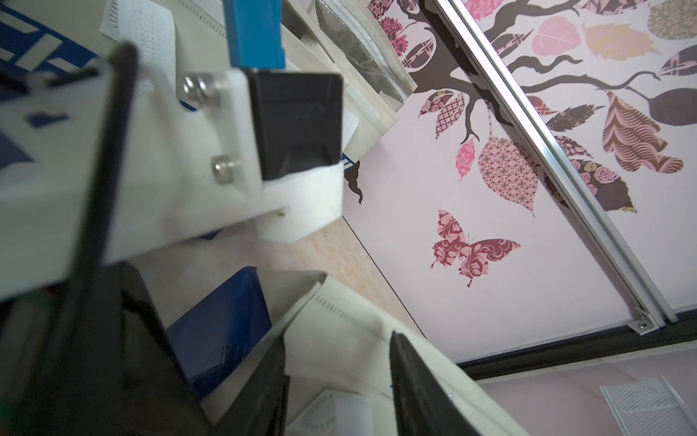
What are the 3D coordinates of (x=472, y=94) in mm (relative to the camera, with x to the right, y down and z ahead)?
(266, -215, 489)

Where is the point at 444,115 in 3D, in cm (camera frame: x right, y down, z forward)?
(22.3, -18.7, 51.9)

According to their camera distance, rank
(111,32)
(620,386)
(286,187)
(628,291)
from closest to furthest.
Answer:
(286,187)
(111,32)
(620,386)
(628,291)

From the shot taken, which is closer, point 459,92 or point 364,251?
point 459,92

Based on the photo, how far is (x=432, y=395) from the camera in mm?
64

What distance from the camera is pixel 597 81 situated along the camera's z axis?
412mm

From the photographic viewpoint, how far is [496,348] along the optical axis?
24.12 inches

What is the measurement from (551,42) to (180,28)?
562 millimetres

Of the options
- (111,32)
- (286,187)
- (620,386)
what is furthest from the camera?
(620,386)

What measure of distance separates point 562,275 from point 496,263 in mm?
118

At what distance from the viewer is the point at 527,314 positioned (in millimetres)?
560

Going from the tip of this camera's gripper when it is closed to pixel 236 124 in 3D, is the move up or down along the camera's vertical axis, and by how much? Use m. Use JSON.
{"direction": "up", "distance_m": 0.068}

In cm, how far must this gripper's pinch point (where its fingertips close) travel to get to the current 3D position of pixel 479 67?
52.6

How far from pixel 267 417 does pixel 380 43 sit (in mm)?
408

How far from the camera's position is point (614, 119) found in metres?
0.416

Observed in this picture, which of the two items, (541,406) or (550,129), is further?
(541,406)

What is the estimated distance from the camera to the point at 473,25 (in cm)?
43.2

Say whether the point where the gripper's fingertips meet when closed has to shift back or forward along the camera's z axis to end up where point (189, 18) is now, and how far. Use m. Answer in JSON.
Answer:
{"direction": "forward", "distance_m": 0.052}

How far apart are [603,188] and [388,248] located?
43.1cm

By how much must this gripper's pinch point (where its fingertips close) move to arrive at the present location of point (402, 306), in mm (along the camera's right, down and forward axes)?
(162, 183, 537)

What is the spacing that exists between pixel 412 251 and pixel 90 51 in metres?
0.623

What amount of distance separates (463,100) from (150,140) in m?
0.569

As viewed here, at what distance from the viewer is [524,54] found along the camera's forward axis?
43.8cm

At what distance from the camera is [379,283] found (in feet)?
1.994

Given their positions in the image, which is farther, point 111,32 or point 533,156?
point 533,156

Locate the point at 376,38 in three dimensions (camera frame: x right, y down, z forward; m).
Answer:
(0.054, -0.232, 0.356)

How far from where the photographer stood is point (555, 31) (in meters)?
0.415
